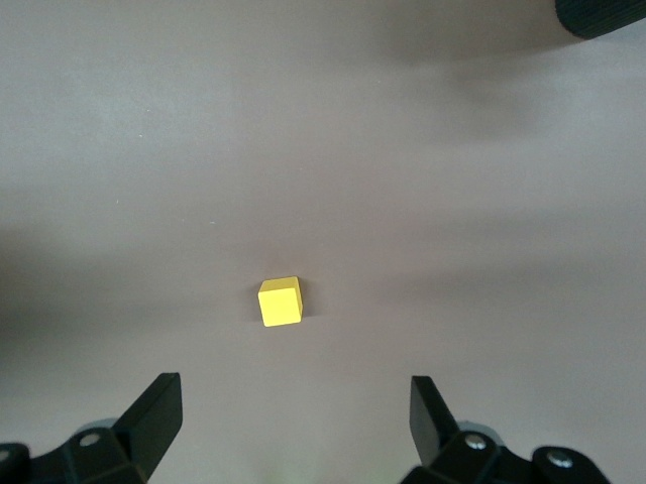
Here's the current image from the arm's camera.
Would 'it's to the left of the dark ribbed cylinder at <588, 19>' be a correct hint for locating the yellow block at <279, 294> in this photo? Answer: yes
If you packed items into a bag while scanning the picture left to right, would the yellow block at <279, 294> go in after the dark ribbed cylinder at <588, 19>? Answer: no
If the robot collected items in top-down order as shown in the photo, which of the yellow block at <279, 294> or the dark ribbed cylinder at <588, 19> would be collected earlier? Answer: the dark ribbed cylinder
